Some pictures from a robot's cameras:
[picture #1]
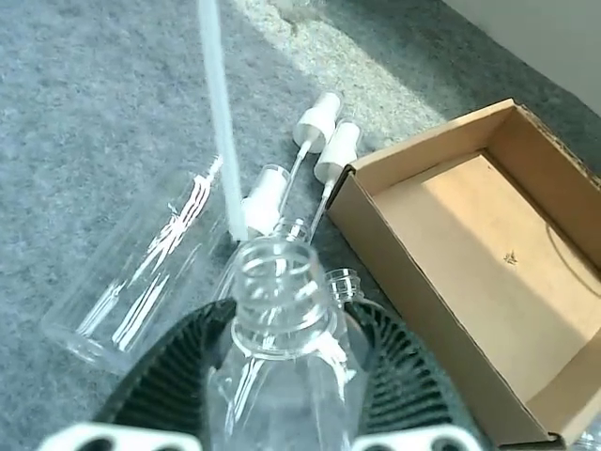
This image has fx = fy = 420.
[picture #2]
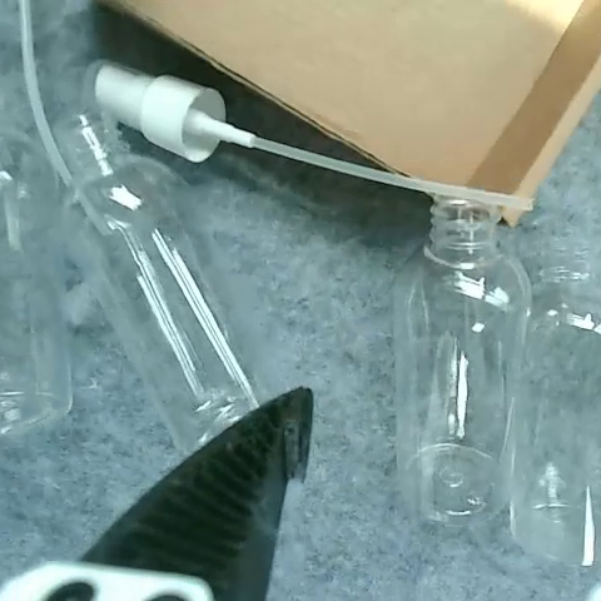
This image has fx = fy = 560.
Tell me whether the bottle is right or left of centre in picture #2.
Right
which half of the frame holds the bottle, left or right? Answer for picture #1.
Left
